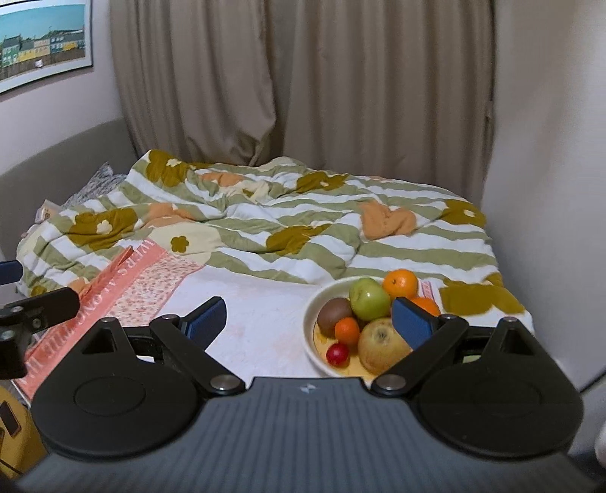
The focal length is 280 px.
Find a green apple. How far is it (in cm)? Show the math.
Location: (371, 302)
Endpoints: (350, 303), (387, 294)
Span in pixels = √((387 - 350)² + (303 - 294)²) = 38 px
Real span ≈ 5.3 cm
Distance = focal length × real span / span in pixels = 280 × 5.3 / 38 = 39.1 cm
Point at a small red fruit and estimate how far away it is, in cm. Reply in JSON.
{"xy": [337, 355], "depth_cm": 34.9}
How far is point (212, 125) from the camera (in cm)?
141.0
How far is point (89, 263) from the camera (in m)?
0.83
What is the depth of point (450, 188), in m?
1.44
